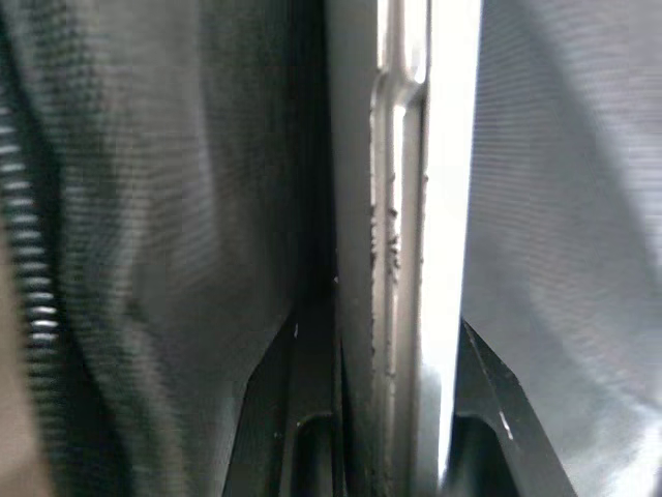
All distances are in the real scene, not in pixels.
range the spot at pixel (271, 369) to the spot at pixel (445, 297) = 3.1 centimeters.
sensor-to-spot at pixel (525, 464) distance = 5.4 centimeters.
depth reading for the spot at pixel (350, 382) = 6.5 centimeters.
depth of the spot at pixel (326, 350) = 6.8 centimeters.
Euclidean the spot at pixel (558, 478)–the spot at pixel (350, 382) = 3.1 centimeters.
measured depth of the spot at pixel (558, 478) = 5.4 centimeters.
distance from camera to the spot at pixel (445, 297) = 5.4 centimeters.
range the spot at pixel (326, 350) to the spot at pixel (525, 464) = 3.3 centimeters.
